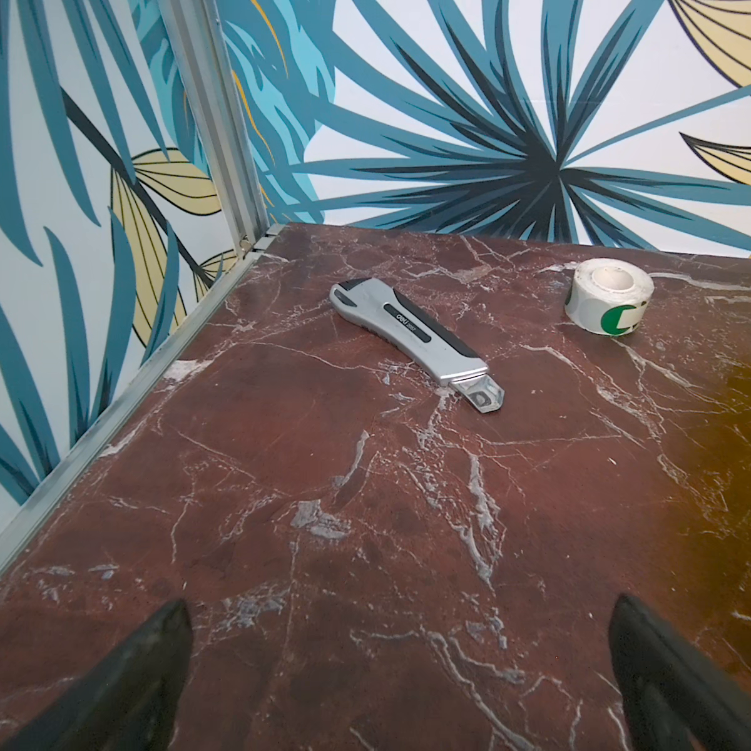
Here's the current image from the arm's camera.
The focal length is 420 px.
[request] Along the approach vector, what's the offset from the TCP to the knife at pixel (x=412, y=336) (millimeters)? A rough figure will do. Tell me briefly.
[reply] 207 mm.
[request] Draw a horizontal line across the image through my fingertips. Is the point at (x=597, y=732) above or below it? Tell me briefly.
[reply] The point at (x=597, y=732) appears below the fingertips in the image.
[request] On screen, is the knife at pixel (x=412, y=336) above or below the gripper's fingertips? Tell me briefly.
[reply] In the image, the knife at pixel (x=412, y=336) is above the gripper's fingertips.
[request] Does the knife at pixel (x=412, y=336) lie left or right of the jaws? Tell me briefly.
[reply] Easy: right.
